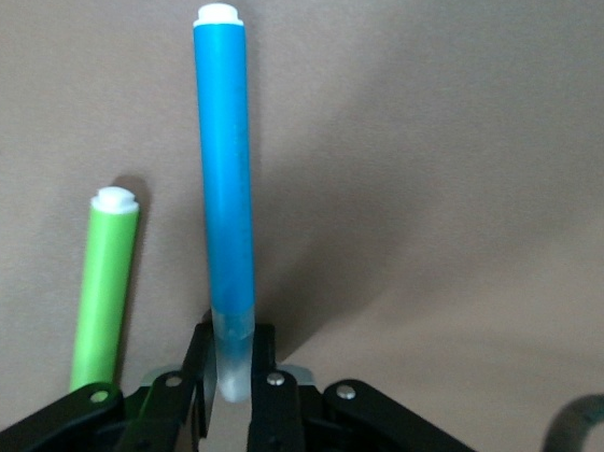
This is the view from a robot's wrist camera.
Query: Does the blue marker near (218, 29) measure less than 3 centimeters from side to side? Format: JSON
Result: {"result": true}
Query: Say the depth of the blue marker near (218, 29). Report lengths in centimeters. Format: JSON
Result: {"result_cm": 11.5}
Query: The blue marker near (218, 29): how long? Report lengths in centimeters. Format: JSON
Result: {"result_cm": 13.5}
